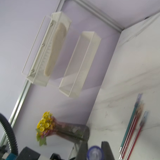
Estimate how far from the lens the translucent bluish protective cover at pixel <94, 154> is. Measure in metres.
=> Somewhere near 0.074 m.
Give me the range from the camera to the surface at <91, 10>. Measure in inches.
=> The depth is 28.0 in.
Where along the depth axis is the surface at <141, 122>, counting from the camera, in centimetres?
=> Somewhere near 35.5 cm.
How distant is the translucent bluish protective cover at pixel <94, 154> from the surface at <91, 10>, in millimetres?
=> 772 mm
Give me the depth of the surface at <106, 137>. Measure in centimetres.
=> Roughly 49.8 cm from the viewpoint.
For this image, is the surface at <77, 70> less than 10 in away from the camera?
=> no
